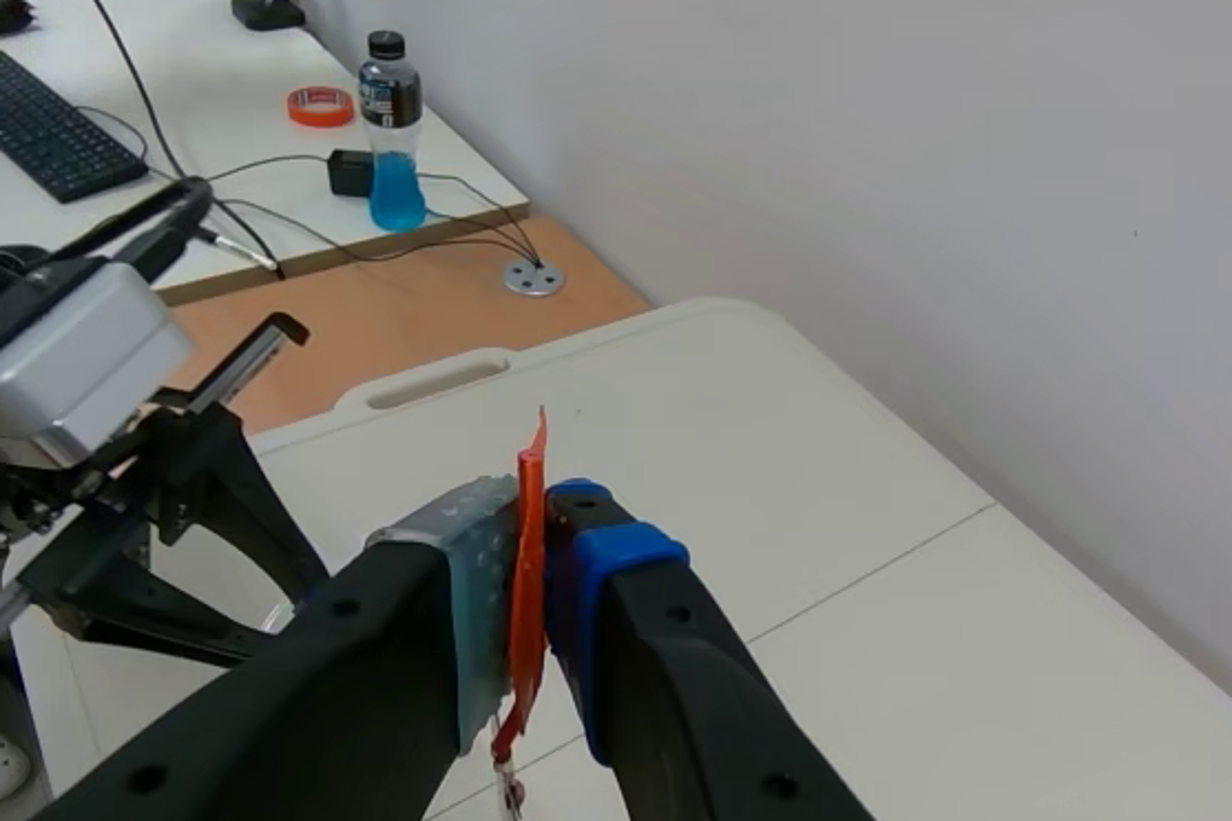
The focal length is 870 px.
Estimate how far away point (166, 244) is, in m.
0.208
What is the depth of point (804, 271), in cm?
83.2
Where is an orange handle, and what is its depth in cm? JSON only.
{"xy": [531, 576], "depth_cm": 12.0}
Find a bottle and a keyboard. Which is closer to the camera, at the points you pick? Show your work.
Bottle: pixel (394, 136), depth ≈ 100.5 cm
Keyboard: pixel (36, 116), depth ≈ 113.1 cm
Compare the depths: 100.5 < 113.1
Answer: bottle
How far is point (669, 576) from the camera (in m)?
0.100
